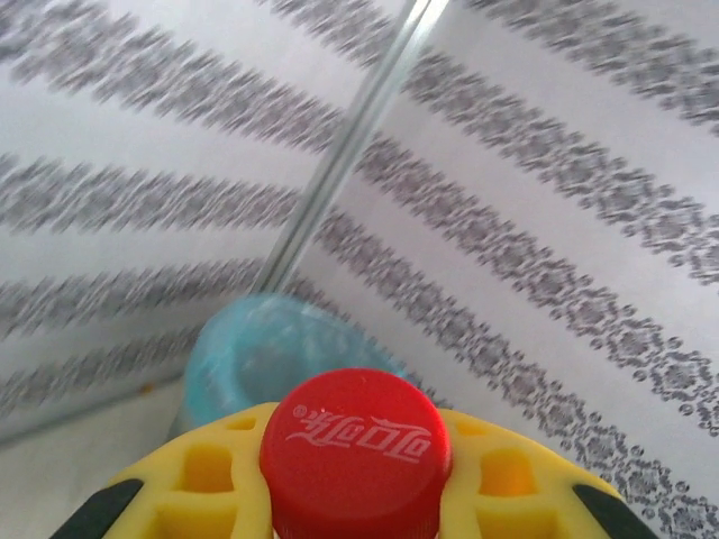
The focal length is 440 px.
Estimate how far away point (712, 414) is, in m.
0.510
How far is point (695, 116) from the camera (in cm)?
48.8
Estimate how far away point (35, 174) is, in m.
0.370
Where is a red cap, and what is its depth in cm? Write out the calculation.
Location: (355, 451)
Endpoints: (261, 453), (451, 453)
Apparent size = 451 - 261 = 190 px
Actual size ≈ 3.1 cm
Distance = focal length × actual size / apparent size = 440 × 3.1 / 190 = 7.2 cm
